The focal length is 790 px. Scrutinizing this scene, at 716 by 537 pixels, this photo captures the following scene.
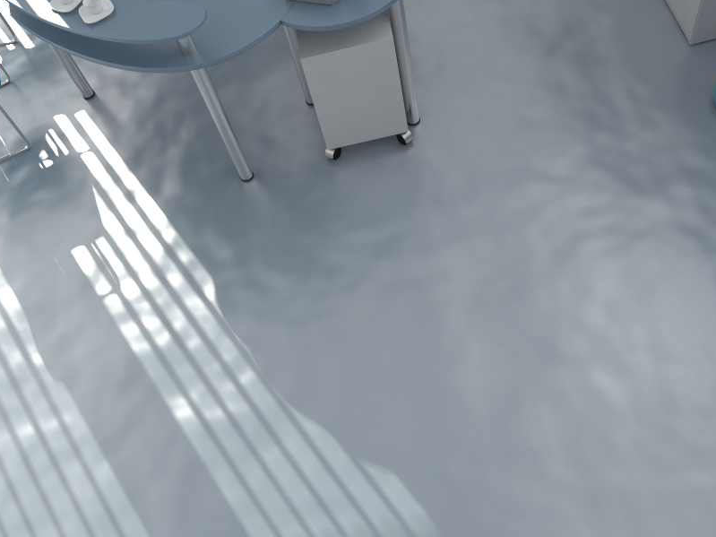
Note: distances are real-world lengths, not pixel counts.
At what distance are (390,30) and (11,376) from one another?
2.01 meters

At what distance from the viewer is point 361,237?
3.21 m

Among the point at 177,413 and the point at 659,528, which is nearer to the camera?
the point at 659,528

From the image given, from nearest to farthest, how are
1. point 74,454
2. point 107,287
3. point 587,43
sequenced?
point 74,454 → point 107,287 → point 587,43

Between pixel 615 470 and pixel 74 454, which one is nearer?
pixel 615 470

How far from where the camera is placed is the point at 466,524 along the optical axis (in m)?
2.59

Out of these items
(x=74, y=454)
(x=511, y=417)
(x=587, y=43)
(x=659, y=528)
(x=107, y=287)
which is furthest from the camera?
(x=587, y=43)

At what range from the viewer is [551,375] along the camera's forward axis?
2799 millimetres

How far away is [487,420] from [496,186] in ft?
3.25

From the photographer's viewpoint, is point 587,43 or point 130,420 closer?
point 130,420

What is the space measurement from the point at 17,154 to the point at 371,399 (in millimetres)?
2172

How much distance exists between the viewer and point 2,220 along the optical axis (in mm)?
3569

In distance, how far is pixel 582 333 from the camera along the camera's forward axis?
2.86 meters

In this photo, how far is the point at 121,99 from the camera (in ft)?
12.6

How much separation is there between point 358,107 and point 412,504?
1.54 m

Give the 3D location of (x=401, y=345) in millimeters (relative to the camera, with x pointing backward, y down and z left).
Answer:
(-2945, 285, -158)

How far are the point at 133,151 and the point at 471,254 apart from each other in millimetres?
1662

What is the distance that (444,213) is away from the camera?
321 centimetres

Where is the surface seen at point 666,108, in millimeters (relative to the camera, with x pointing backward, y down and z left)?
(-3291, -650, -1255)

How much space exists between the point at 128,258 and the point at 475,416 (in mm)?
1597

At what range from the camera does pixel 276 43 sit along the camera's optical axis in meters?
3.86

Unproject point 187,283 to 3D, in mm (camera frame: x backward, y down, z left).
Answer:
(-3234, 63, 699)

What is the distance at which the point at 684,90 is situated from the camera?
332 cm
